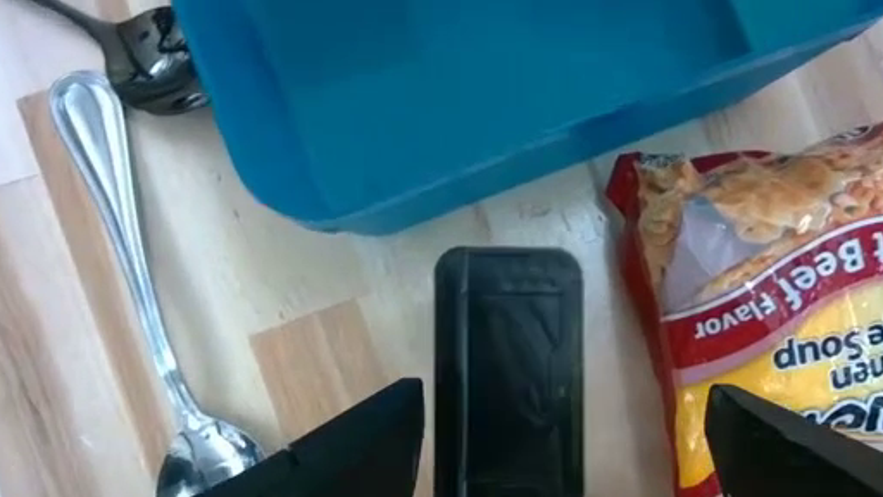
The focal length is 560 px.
From the camera's viewpoint, on which side of the steel spoon at 144,306 is the beef ramen pack at 861,271 not located: right or left?
=> Left.
Hand placement for shoving the beef ramen pack at 861,271 toward the gripper: left or right side of it, from the camera's view?
=> Right.
